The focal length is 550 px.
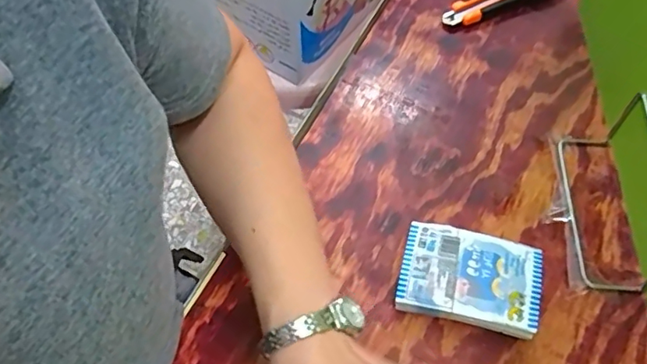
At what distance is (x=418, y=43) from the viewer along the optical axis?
0.588 meters

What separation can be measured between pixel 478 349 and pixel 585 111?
10.56 inches

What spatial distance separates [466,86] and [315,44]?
0.953 ft

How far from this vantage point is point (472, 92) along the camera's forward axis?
555 millimetres

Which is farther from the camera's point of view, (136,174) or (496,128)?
(496,128)

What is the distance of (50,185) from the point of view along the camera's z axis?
0.195m

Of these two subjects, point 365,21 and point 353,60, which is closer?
point 353,60

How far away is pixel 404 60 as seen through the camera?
57.7 cm

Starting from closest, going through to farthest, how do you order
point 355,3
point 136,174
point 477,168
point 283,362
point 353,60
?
point 136,174, point 283,362, point 477,168, point 353,60, point 355,3

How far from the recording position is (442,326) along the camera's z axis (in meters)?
0.425

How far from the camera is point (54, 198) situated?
196 mm

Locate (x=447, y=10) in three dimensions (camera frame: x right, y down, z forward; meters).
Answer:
(0.137, -0.189, 0.603)

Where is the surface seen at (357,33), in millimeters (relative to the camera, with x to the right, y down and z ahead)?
(54, -233, 861)

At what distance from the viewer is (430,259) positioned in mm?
428

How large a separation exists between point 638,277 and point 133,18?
0.425 metres

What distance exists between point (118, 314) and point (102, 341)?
0.038 ft

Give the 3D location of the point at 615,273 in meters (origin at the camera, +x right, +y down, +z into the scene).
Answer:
(0.244, 0.076, 0.452)

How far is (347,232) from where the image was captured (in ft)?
1.544

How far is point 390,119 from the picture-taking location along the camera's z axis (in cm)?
54.0

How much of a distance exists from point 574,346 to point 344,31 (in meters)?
0.598

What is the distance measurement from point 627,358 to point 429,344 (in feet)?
0.497

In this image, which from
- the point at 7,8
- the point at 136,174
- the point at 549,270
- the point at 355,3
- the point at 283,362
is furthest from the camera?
the point at 355,3

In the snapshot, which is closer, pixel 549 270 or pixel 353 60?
pixel 549 270
